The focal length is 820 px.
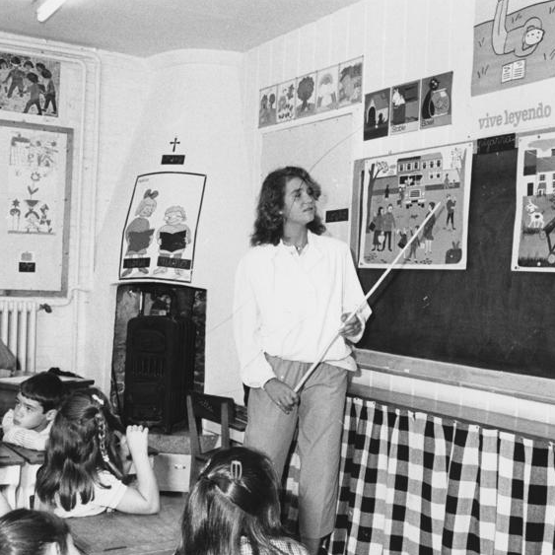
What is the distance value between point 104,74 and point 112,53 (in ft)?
0.50

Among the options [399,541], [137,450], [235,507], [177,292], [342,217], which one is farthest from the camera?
[177,292]

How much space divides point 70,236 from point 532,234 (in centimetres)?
334

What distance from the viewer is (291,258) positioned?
347 cm

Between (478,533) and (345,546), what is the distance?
840mm

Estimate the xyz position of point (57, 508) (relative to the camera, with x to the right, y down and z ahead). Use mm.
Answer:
(-700, 734, 2595)

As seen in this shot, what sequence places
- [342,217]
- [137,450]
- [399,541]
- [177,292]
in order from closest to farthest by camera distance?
[137,450]
[399,541]
[342,217]
[177,292]

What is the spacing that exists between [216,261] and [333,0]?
166 cm

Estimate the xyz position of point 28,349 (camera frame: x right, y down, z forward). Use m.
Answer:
(-1.60, 0.46, 5.26)

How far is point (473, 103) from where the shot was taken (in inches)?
132

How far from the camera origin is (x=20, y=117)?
17.2ft

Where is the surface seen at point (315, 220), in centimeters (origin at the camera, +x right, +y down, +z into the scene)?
(18, -26, 374)

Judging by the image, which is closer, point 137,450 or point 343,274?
point 137,450

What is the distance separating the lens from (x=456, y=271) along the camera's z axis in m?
3.39

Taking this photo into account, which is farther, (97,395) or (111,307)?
(111,307)

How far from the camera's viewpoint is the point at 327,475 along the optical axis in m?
3.35

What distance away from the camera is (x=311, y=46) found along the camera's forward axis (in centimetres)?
443

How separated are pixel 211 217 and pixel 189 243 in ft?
0.68

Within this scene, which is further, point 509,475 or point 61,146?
point 61,146

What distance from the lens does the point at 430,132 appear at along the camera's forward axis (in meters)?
3.57

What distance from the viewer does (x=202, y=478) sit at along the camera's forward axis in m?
1.85

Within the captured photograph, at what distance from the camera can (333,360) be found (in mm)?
3387

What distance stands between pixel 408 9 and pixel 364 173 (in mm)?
764
